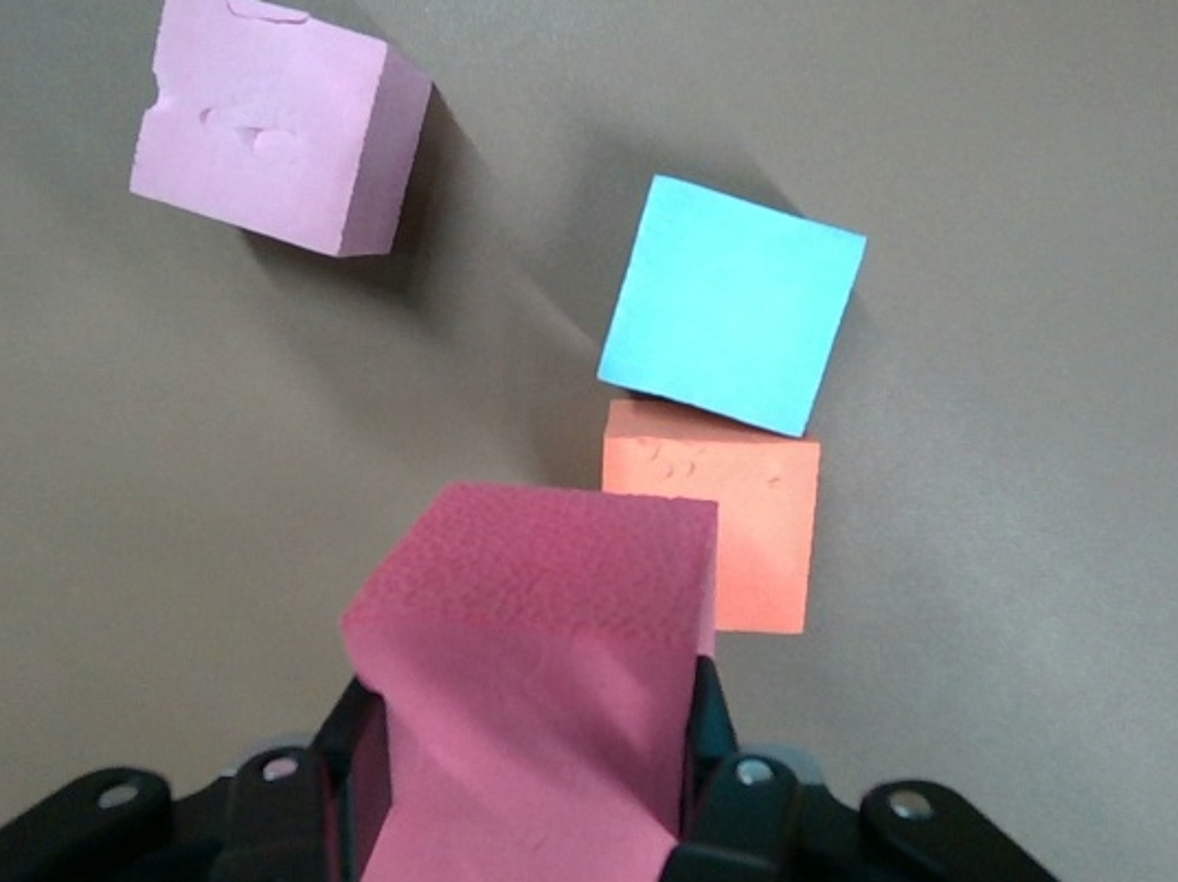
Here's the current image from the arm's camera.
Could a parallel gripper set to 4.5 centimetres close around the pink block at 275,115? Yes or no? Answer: no
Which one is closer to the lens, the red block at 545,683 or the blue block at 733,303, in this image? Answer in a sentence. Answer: The nearer one is the red block.
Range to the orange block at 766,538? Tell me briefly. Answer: 24.9 centimetres or so.
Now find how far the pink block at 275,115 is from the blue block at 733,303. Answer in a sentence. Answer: That's roughly 13.6 centimetres.
